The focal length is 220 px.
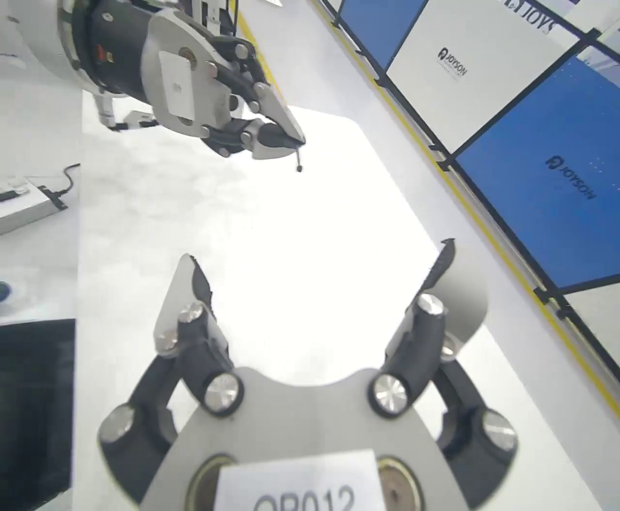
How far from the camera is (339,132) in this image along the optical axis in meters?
0.514

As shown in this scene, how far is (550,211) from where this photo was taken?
1.421 metres

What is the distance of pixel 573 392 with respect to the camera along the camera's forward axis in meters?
1.210

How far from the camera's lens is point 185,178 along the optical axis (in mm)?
316

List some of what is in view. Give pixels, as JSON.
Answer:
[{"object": "thin black zip tie", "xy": [299, 165]}, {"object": "cable", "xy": [67, 180]}]

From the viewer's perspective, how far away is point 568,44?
4.271ft

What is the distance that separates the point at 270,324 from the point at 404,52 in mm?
2966

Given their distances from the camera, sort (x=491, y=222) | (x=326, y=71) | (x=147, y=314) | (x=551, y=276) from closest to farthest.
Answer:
1. (x=147, y=314)
2. (x=551, y=276)
3. (x=491, y=222)
4. (x=326, y=71)

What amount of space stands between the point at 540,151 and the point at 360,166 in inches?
68.00

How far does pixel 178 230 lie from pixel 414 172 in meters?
1.888

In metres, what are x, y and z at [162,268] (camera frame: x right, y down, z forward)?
(-0.186, 0.033, 0.254)

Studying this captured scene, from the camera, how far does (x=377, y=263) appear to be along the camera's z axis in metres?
0.387

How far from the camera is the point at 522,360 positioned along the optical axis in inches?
47.71

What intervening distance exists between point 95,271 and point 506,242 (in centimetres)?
218.0

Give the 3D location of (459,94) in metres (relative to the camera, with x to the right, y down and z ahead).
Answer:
(1.196, -1.259, 1.850)

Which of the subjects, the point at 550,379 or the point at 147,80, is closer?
the point at 147,80

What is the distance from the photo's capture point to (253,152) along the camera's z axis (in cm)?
19.4

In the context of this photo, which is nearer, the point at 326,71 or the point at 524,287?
the point at 524,287
